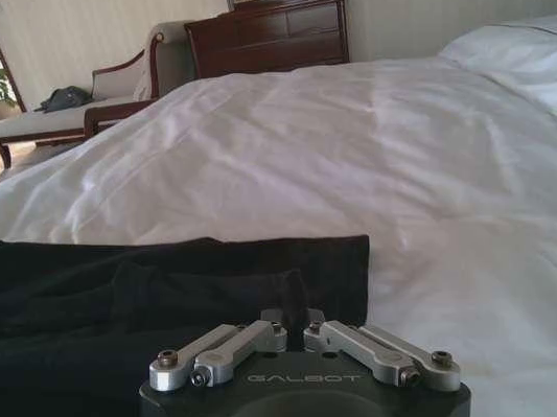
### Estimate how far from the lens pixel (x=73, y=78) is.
The depth is 386.6 cm.

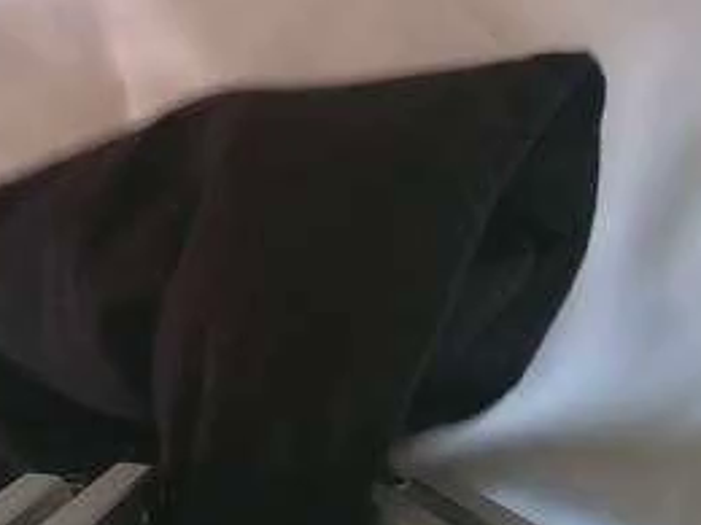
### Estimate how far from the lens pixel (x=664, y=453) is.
The depth is 18.9 cm.

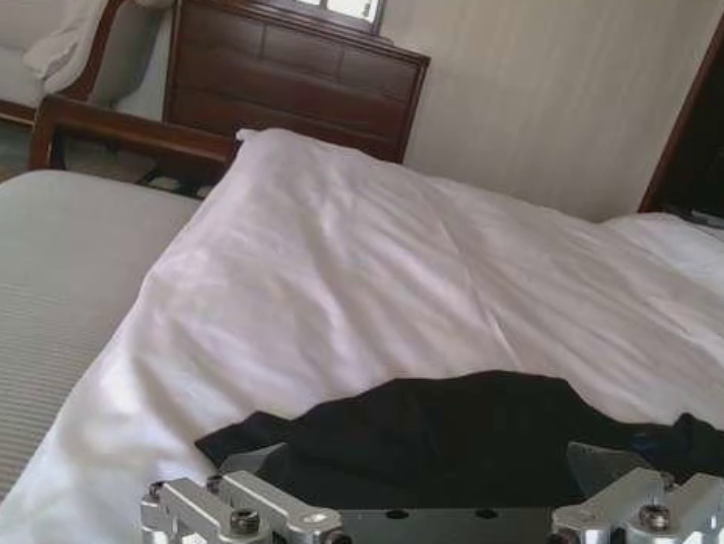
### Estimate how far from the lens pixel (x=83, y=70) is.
The depth is 262.0 cm.

